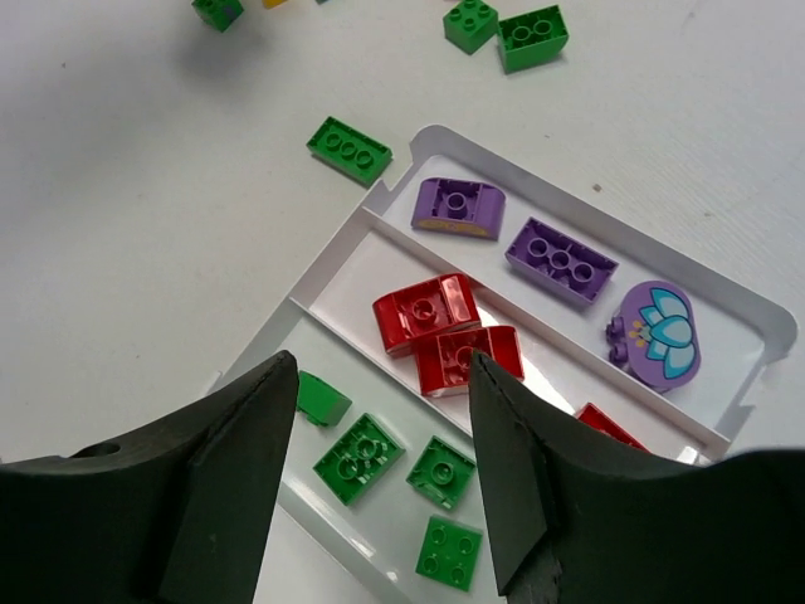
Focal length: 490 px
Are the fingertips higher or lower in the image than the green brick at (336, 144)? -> The fingertips are lower in the image.
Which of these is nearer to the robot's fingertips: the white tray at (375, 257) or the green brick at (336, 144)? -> Go with the white tray.
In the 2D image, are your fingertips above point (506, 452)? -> Yes.
